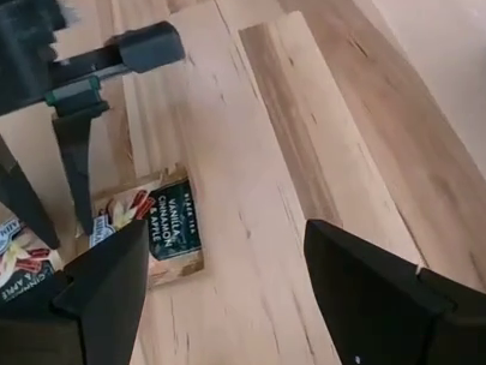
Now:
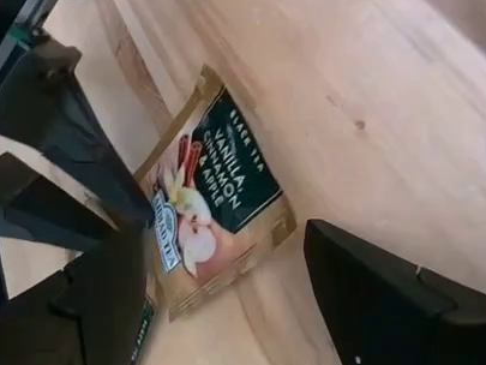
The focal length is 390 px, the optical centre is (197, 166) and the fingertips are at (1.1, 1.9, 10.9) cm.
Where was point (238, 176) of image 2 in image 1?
[175, 230]
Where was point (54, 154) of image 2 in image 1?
[68, 158]
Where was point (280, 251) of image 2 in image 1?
[181, 280]
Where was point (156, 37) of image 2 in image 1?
[146, 123]
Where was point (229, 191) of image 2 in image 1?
[166, 235]
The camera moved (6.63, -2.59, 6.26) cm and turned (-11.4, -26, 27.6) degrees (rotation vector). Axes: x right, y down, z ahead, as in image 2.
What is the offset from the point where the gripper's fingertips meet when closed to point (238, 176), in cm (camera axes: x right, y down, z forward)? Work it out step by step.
Match in image 1: (175, 230)
Lens distortion: small
Corrected for the turn = (175, 230) rotated by (11.4, 26, -27.6) degrees = (370, 114)
Disparity in x = 370 − 238 = 132 px
Pixels from centre = 370 − 197 = 173 px
Depth = (focal length × move right − pixels from centre × move ahead) / disparity = (390 × 6.63 − 173 × 6.26) / 132 = (2585.7 − 1082.98) / 132 = 1502.72 / 132 = 11.4 cm
Right of the camera = (x − centre x) × depth / focal length = (238 − 197) × 11.4 / 390 = 1.2 cm
Down from the camera = (y − centre y) × depth / focal length = (176 − 166) × 11.4 / 390 = 0.3 cm
Offset = (right, down, depth) − fingertips = (1.2, 0.3, 11.4) − (1.1, 1.9, 10.9) = (0.1, -1.6, 0.5) cm
Between the fingers? maybe
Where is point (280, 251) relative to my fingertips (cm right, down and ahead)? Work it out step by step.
Match in image 1: (181, 280)
Lens distortion: small
Corrected for the turn = (181, 280) rotated by (11.4, 26, -27.6) degrees = (401, 158)
Disparity in x = 401 − 280 = 121 px
Pixels from centre = 401 − 197 = 204 px
Depth = (focal length × move right − pixels from centre × move ahead) / disparity = (390 × 6.63 − 204 × 6.26) / 121 = (2585.7 − 1277.04) / 121 = 1308.66 / 121 = 10.8 cm
Right of the camera = (x − centre x) × depth / focal length = (280 − 197) × 10.8 / 390 = 2.3 cm
Down from the camera = (y − centre y) × depth / focal length = (251 − 166) × 10.8 / 390 = 2.4 cm
Offset = (right, down, depth) − fingertips = (2.3, 2.4, 10.8) − (1.1, 1.9, 10.9) = (1.2, 0.5, -0.1) cm
Between the fingers? yes
